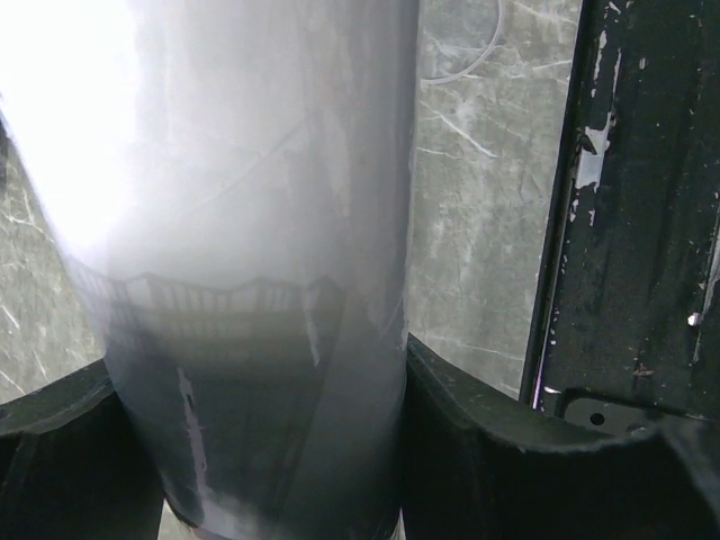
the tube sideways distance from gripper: left by 0.5 cm
